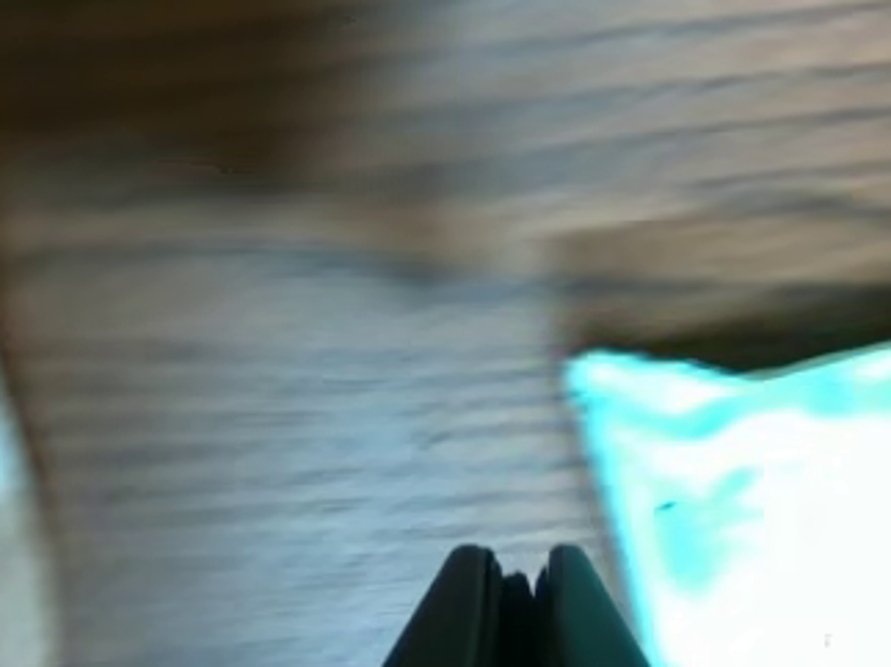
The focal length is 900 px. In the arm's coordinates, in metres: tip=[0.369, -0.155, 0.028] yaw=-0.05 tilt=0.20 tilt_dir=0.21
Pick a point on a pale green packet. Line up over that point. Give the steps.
Pale green packet: pixel (870, 508)
Going straight down, the gripper lands at: (446, 416)
Offset right in the picture ≈ 0.058 m
Offset up in the picture ≈ -0.010 m
Picture right, in the arm's axes = (cos(yaw), sin(yaw)) = (cos(-0.05), sin(-0.05)) = (0.999, -0.050)
Picture up, in the arm's axes = (-sin(yaw), cos(yaw)) = (0.050, 0.999)
Move = offset right · picture right + offset up · picture up = 0.058 · (0.999, -0.050) + (-0.010) · (0.050, 0.999) = (0.057, -0.013) m
New position = tip + move = (0.369, -0.155) + (0.057, -0.013) = (0.426, -0.168) m
Distance to move = √(0.057² + (-0.013)²) = 0.058 m
Lined up before moving (within 0.02 m)? 0.058 ≥ 0.02, so no
